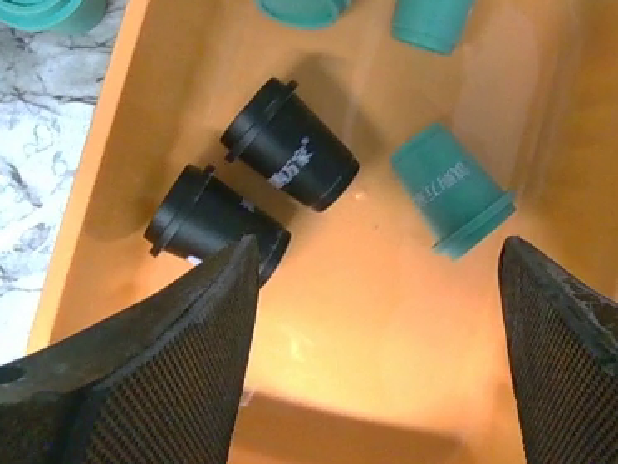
Operator: depth of the surface at x=494, y=393
[A] 25.0 cm [B] 11.4 cm [C] 5.2 cm
Robot: [A]
Operator: depth of the surface at x=407, y=456
[A] 25.6 cm [B] 110.0 cm [C] 67.7 cm [D] 41.6 cm
Robot: [A]
Operator: depth of the surface at x=9, y=375
[A] 26.9 cm [B] 14.7 cm [C] 4.4 cm [D] 8.1 cm
Robot: [D]
Operator: depth of the surface at x=233, y=97
[A] 24.6 cm [B] 15.7 cm [C] 38.4 cm [D] 60.1 cm
Robot: [A]
Operator: depth of the surface at x=598, y=434
[A] 14.3 cm [B] 7.9 cm [C] 2.4 cm [D] 4.4 cm
Robot: [B]
Operator: depth of the surface at x=324, y=198
[A] 22.5 cm [B] 39.1 cm
Robot: [A]
